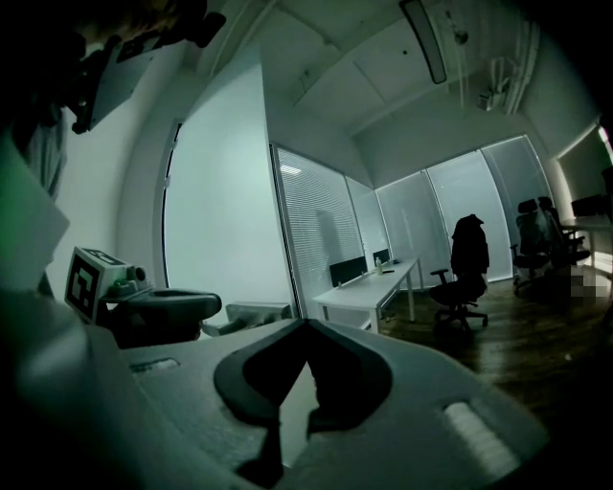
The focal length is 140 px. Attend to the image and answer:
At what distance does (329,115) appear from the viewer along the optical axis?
2.166 meters

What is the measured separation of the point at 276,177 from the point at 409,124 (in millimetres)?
2937

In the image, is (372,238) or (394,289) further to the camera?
(372,238)

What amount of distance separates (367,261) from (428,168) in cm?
214.9

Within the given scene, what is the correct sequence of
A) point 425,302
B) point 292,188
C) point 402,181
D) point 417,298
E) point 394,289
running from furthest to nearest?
point 402,181, point 417,298, point 425,302, point 292,188, point 394,289

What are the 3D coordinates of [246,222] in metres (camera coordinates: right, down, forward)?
(-0.427, -0.160, 0.944)

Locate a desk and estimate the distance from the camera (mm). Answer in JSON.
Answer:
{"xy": [369, 292], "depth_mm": 1075}

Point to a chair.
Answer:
[465,278]

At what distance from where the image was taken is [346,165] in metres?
2.217

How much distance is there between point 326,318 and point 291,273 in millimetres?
514

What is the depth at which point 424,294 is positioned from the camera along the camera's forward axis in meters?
2.147

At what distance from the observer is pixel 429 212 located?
2159 millimetres

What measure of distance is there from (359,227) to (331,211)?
0.607m

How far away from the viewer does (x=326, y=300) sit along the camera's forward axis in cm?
112.7

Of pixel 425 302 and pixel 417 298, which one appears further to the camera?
pixel 417 298

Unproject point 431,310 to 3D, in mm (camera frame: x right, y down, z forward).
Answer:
(1735, 919, 1582)

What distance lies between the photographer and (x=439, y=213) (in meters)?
2.033

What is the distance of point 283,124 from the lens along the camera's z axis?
144.5cm

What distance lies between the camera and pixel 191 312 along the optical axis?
11.4 centimetres
